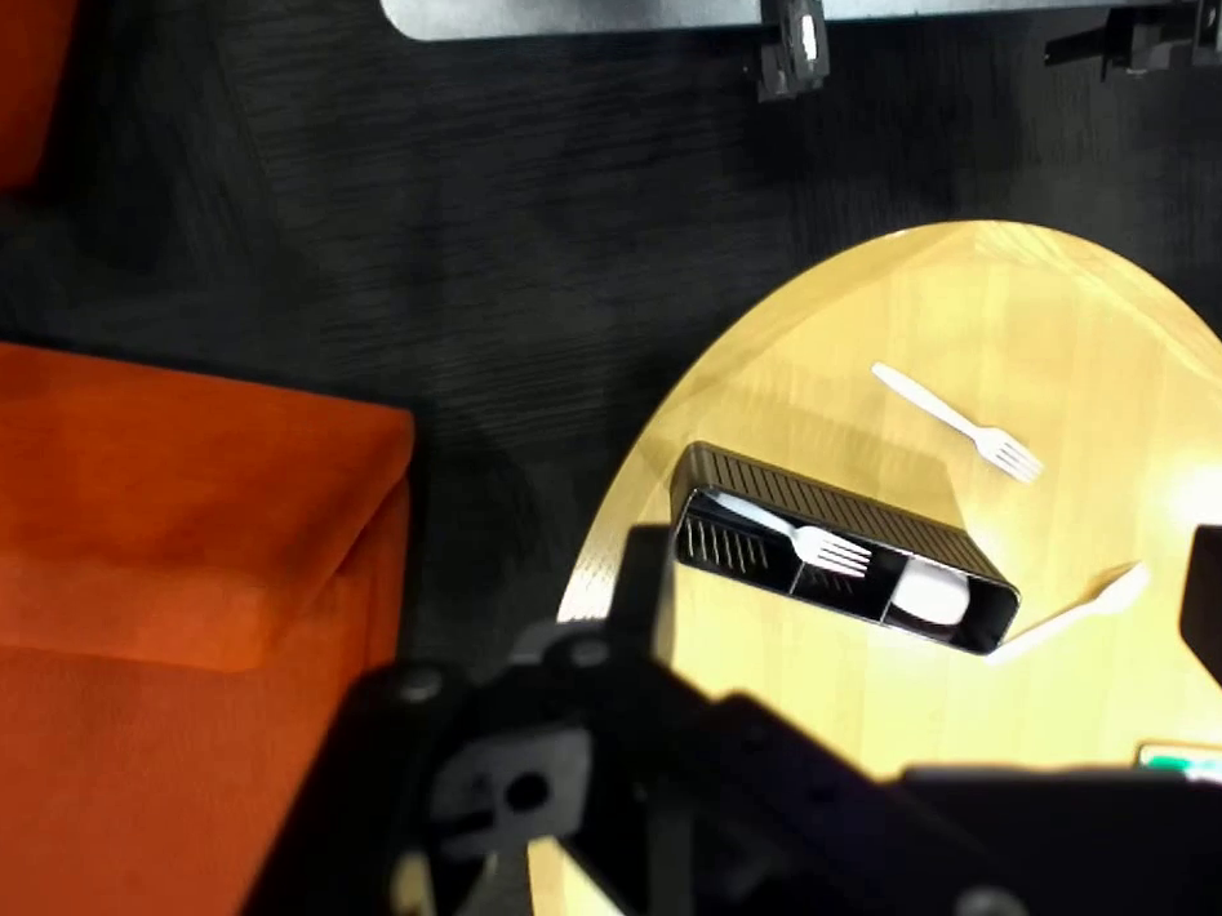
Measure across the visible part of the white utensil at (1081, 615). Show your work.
Actual size ≈ 14.6 cm
Edges: (1001, 663), (1149, 575)
Apparent size = √((1149 − 1001)² + (663 − 575)²) = 172 px
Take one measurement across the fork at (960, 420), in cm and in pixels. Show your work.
Actual size ≈ 16.6 cm
Edges: (876, 362), (1038, 475)
Apparent size = √((1038 − 876)² + (475 − 362)²) = 198 px
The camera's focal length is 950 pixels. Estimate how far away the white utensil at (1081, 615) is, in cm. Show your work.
Distance from the camera = focal length × actual size ÷ apparent size = 950 × 14.6 ÷ 172 = 80.6 cm
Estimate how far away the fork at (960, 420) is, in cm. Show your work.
Distance from the camera = focal length × actual size ÷ apparent size = 950 × 16.6 ÷ 198 = 79.6 cm
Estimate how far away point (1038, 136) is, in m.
1.225
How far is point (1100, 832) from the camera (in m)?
0.088
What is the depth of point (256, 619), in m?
0.703
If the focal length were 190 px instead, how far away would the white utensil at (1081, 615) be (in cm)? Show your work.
Distance from the camera = focal length × actual size ÷ apparent size = 190 × 14.6 ÷ 172 = 16.1 cm
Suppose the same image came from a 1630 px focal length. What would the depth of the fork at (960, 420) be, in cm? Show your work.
Distance from the camera = focal length × actual size ÷ apparent size = 1630 × 16.6 ÷ 198 = 136.7 cm
